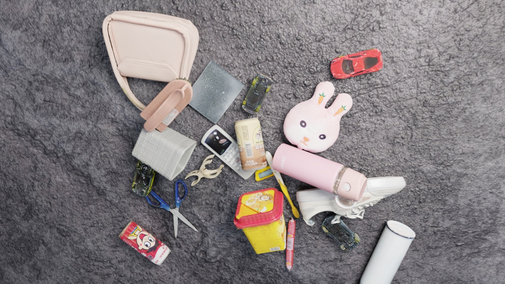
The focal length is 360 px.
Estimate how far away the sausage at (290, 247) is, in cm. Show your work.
Opposite edges: (292, 218), (288, 270)
Physical size across the line of sight ≈ 13.4 cm
Size in the image = sqrt((292 - 288)^2 + (270 - 218)^2) = 52 px
Depth = focal length * physical size / size in the image = 360 * 13.4 / 52 = 92.8 cm
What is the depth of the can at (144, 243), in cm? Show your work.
Opposite edges: (124, 227), (166, 258)
Physical size across the line of sight ≈ 13.7 cm
Size in the image = sqrt((166 - 124)^2 + (258 - 227)^2) = 52 px
Depth = focal length * physical size / size in the image = 360 * 13.7 / 52 = 94.8 cm
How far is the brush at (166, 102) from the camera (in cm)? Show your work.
Opposite edges: (188, 82), (144, 129)
Physical size across the line of sight ≈ 14.0 cm
Size in the image = sqrt((188 - 144)^2 + (129 - 82)^2) = 64 px
Depth = focal length * physical size / size in the image = 360 * 14.0 / 64 = 78.8 cm
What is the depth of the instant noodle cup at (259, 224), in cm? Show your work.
Opposite edges: (260, 189), (259, 253)
Physical size across the line of sight ≈ 15.4 cm
Size in the image = sqrt((260 - 259)^2 + (253 - 189)^2) = 64 px
Depth = focal length * physical size / size in the image = 360 * 15.4 / 64 = 86.6 cm
